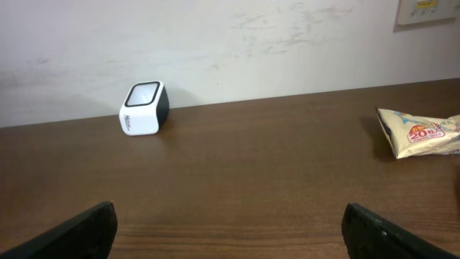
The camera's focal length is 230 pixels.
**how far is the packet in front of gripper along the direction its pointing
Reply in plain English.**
22.5cm forward.

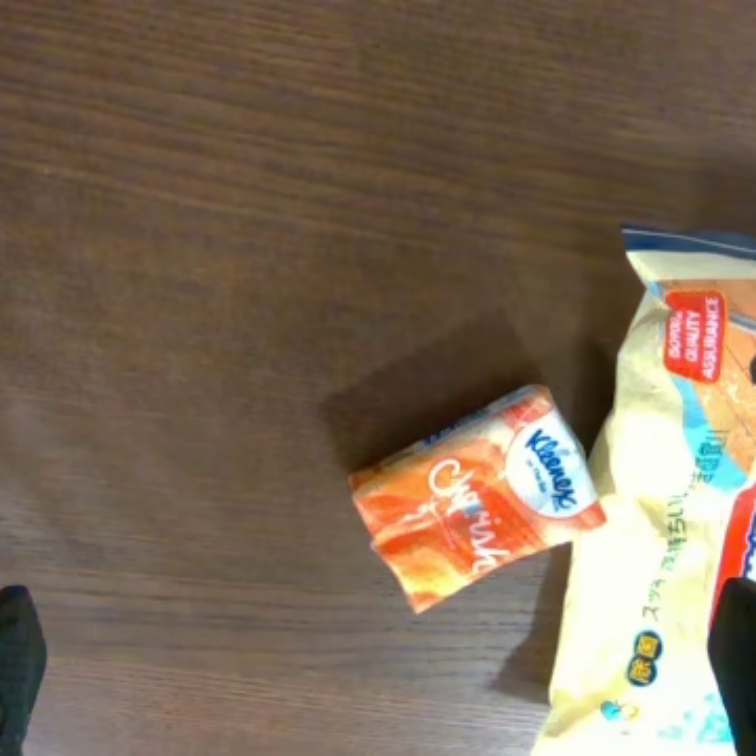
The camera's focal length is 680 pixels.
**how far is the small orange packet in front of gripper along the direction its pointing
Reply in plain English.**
11.6cm forward.

